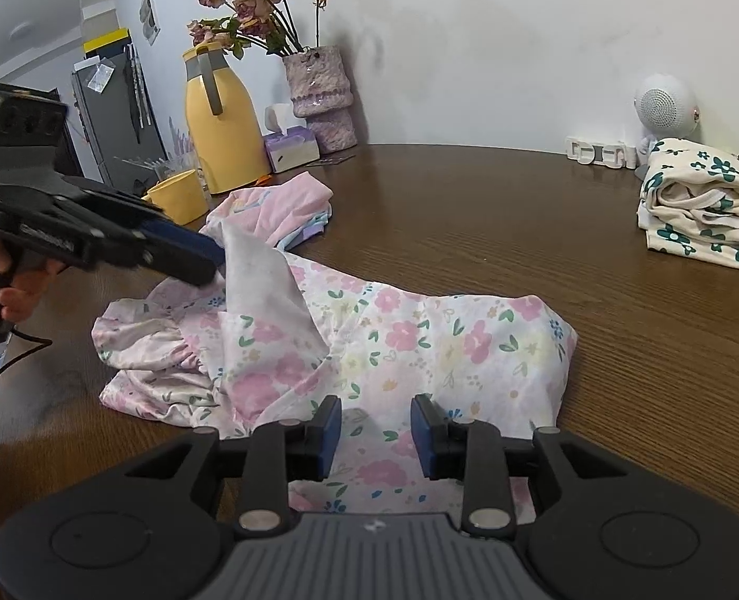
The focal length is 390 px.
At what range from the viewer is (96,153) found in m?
2.292

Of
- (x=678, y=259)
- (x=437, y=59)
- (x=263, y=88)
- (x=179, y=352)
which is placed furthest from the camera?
(x=263, y=88)

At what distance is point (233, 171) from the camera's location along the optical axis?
70.9 centimetres

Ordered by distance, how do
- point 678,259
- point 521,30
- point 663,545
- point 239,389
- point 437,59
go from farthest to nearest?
point 437,59
point 521,30
point 678,259
point 239,389
point 663,545

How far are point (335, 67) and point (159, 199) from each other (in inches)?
17.80

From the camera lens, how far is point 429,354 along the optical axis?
16.0 centimetres

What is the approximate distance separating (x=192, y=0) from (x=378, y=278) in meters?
1.727

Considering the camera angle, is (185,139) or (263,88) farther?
(185,139)

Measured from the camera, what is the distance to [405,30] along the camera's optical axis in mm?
610

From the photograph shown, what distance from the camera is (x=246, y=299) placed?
0.533 ft

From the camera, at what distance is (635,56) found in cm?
34.6

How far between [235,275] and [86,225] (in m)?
0.094

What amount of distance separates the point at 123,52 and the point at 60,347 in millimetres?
3074

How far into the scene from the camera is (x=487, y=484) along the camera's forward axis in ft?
0.218

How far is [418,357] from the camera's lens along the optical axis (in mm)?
161

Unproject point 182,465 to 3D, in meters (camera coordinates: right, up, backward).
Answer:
(-0.039, -0.035, -0.071)

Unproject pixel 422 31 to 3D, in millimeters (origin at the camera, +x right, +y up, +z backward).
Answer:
(92, 482, -584)

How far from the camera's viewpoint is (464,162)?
0.542 metres

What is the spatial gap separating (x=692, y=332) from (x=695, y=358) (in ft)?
0.076

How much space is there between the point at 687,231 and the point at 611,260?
0.249 feet

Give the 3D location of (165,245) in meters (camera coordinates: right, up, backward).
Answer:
(-0.114, 0.031, -0.199)

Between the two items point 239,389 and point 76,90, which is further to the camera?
point 76,90

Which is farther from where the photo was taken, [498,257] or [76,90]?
[76,90]
